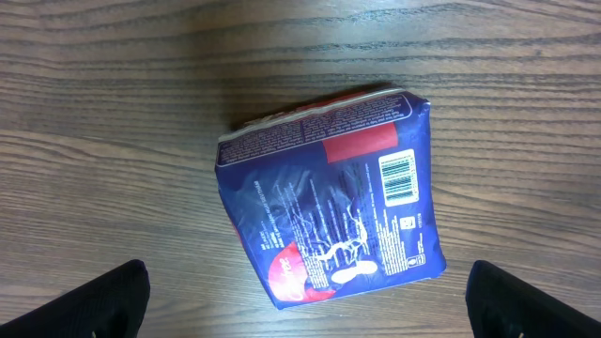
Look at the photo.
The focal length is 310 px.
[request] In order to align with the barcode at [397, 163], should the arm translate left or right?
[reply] right
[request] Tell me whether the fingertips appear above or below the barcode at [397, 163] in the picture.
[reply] below
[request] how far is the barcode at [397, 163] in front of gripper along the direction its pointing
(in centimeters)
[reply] 7.4
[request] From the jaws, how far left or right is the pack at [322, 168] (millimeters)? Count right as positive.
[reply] 12
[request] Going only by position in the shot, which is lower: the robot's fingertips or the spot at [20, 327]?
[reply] the spot at [20, 327]
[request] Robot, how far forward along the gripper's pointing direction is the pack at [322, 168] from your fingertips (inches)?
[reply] 2.9
